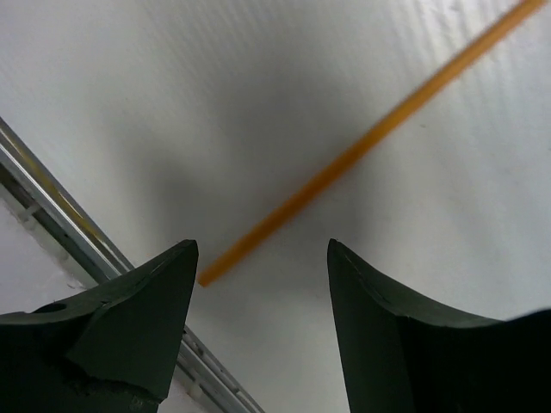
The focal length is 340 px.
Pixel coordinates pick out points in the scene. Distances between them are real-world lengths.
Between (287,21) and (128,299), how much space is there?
0.332 feet

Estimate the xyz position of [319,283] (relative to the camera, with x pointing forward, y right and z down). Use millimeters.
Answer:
(168, 22, 36)

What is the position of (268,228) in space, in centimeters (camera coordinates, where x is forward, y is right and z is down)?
(15.8, -0.4, 0.8)

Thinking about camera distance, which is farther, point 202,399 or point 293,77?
point 202,399

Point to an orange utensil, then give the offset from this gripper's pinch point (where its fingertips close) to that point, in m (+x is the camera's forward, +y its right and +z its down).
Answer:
[362,146], offset (-0.019, 0.040, -0.042)

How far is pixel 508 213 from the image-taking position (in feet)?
0.44

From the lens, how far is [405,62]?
0.374 feet

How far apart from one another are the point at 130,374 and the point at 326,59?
0.11 m

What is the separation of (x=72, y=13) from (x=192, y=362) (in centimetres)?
20.8

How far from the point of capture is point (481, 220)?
0.14m

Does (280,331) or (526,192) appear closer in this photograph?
(526,192)

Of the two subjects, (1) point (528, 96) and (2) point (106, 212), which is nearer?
(1) point (528, 96)

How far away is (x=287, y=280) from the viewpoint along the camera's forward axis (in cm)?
17.1

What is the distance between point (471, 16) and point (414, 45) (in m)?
0.02

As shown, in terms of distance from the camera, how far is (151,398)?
99 mm

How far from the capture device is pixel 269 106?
130 mm

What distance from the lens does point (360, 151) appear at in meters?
0.13

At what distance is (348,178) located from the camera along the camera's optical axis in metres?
0.14
